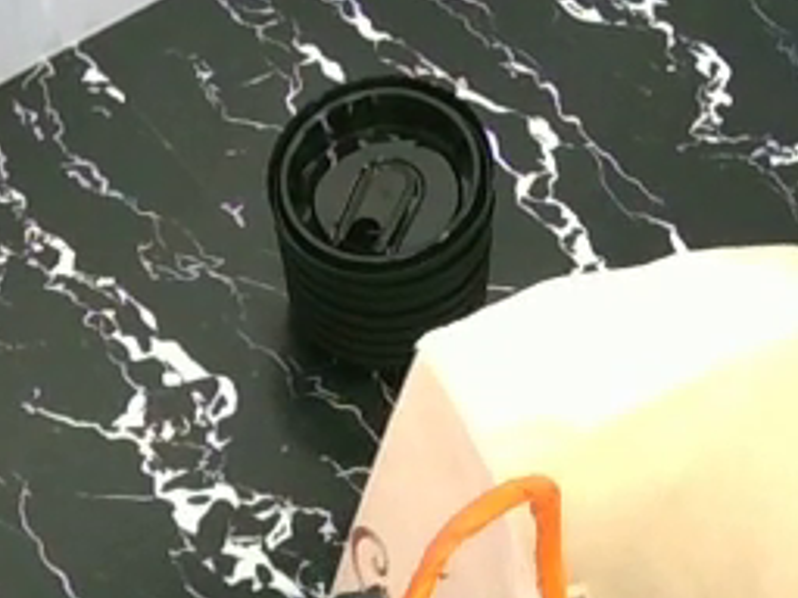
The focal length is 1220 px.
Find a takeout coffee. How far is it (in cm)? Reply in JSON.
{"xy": [378, 213], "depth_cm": 48.7}
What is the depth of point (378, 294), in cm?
47.9
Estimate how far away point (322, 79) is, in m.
0.613
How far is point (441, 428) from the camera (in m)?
0.247
